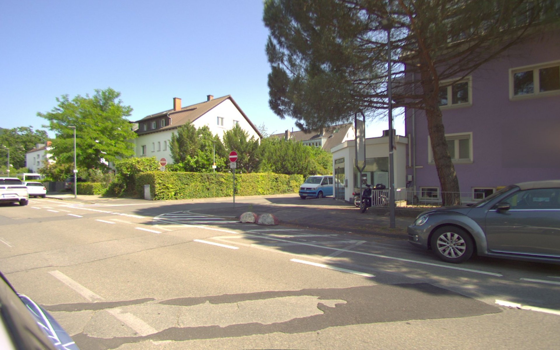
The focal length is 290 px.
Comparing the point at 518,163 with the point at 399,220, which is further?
the point at 518,163

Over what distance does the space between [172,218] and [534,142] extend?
1837 centimetres

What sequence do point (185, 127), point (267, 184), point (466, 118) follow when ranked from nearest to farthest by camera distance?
point (466, 118) < point (185, 127) < point (267, 184)

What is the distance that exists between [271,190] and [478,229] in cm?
2436

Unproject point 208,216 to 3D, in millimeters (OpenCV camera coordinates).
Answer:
(-2913, 1799, 12649)

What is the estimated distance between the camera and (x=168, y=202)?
20.9 metres

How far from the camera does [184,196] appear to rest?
21.7m

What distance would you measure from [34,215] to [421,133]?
19673 mm

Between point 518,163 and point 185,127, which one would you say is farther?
point 185,127

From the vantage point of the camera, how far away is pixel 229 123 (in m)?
32.8

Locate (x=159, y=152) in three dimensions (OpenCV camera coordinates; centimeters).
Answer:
(-1252, -229, 3135)

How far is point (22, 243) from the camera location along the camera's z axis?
23.4 ft

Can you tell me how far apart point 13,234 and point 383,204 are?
41.4 feet

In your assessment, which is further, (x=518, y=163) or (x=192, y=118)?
(x=192, y=118)

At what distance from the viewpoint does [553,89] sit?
12.4m

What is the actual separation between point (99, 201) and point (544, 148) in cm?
2967

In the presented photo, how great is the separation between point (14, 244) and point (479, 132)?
1784 centimetres

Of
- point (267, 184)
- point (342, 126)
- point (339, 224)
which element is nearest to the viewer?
point (339, 224)

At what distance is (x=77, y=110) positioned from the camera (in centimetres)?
3073

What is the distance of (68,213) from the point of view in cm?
1434

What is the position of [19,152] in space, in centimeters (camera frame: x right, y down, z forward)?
(-6361, -532, 7239)

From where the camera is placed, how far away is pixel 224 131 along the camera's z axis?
1263 inches

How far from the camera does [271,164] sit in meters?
31.4
